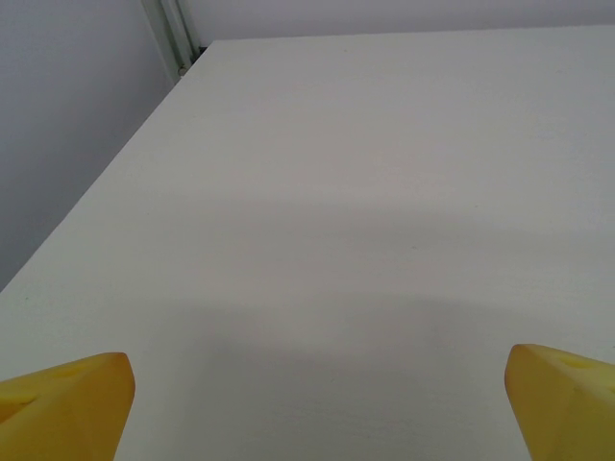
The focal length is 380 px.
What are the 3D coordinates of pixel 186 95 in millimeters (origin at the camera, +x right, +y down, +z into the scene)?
(-123, -141, 393)

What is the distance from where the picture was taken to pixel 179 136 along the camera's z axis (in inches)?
13.37

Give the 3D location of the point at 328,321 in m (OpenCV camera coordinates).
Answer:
(0.013, 0.049, 0.204)

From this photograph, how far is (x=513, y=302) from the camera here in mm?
202

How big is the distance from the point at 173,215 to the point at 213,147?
0.08 metres

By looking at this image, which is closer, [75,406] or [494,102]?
[75,406]

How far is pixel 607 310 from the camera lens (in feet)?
0.64

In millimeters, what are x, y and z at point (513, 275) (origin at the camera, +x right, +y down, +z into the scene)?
(119, 25, 213)

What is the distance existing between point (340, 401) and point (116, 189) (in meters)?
0.23

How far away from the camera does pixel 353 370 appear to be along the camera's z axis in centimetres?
18.5

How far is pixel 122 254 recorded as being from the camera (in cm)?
25.1

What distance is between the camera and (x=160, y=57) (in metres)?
0.51

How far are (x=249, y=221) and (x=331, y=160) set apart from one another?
0.09 m

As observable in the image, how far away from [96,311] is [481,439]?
0.21 m

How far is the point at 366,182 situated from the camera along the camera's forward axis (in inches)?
10.83

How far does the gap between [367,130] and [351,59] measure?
5.57 inches

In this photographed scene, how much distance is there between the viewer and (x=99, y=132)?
43.4 cm

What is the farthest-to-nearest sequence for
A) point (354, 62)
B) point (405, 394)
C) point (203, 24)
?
1. point (203, 24)
2. point (354, 62)
3. point (405, 394)

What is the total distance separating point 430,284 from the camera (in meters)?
0.21

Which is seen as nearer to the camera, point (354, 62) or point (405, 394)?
point (405, 394)

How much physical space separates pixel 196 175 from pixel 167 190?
0.03 metres

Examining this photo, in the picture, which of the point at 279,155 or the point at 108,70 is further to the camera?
the point at 108,70

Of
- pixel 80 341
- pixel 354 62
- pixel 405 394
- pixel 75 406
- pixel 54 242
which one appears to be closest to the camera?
pixel 75 406
